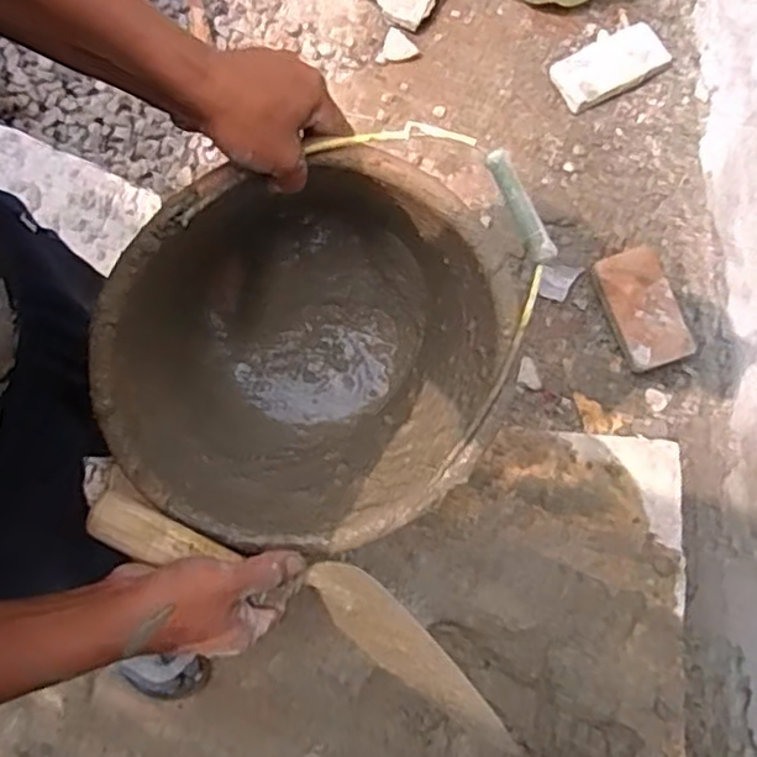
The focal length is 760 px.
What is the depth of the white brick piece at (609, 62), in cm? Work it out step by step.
Edge pixels: (560, 95), (657, 35)
Actual size: about 22.0 cm
Size in pixels = sqrt((657 - 560)^2 + (95 - 35)^2) = 114 px
Distance = focal length * actual size / size in pixels = 760 * 22.0 / 114 = 146.7 cm
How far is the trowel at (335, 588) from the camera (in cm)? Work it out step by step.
Edge pixels: (89, 511), (508, 733)
Actual size: about 31.9 cm
Size in pixels = sqrt((508 - 89)^2 + (733 - 511)^2) = 474 px
Distance = focal length * actual size / size in pixels = 760 * 31.9 / 474 = 51.1 cm
